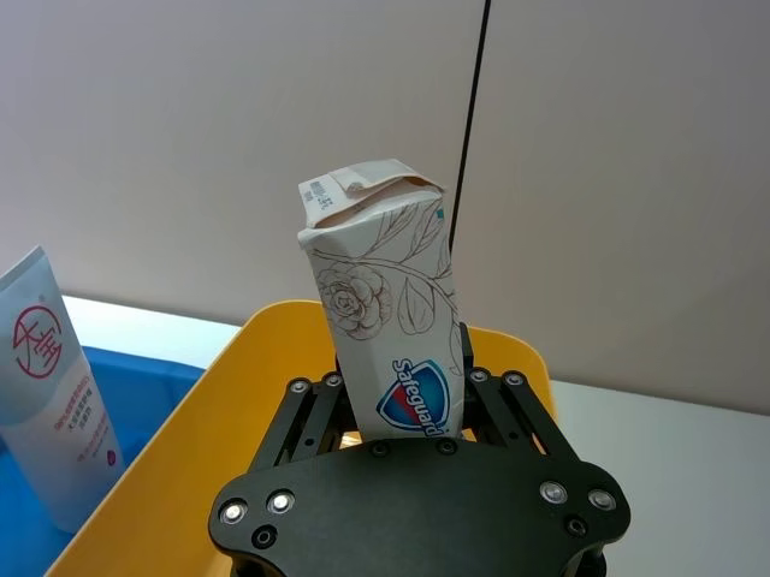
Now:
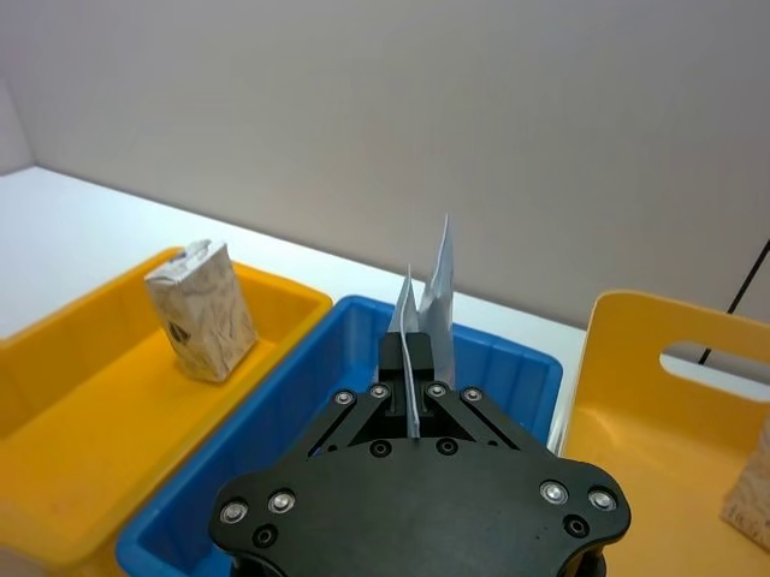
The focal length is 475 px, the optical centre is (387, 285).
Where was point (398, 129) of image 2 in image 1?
[83, 149]
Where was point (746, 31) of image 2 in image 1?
[347, 49]
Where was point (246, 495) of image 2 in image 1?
on the gripper
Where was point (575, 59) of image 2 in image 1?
[221, 73]
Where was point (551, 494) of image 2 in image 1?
on the gripper
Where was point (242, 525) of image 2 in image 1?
on the gripper
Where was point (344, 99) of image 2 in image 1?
[18, 118]
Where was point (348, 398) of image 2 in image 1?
on the gripper
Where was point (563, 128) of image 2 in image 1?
[231, 141]
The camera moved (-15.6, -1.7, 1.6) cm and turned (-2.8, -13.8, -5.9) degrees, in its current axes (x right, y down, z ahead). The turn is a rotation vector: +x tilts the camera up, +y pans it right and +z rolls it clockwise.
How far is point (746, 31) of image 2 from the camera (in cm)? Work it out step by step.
In image 1: (347, 49)
Lens distortion: small
Without the rotation = (347, 49) rotated by (2.8, 13.8, 5.9) degrees = (489, 18)
Parallax in x = 489 − 746 = -257 px
Pixels from centre = 489 − 387 = 102 px
Depth = (focal length × move right − pixels from centre × move ahead) / parallax = (475 × (-15.6) − 102 × 1.6) / (-257) = (-7410 − 163.2) / (-257) = -7573.2 / (-257) = 29.5 cm
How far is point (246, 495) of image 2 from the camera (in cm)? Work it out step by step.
In image 1: it moves with the camera, so can't triangulate
Estimated depth ≈ 10.7 cm
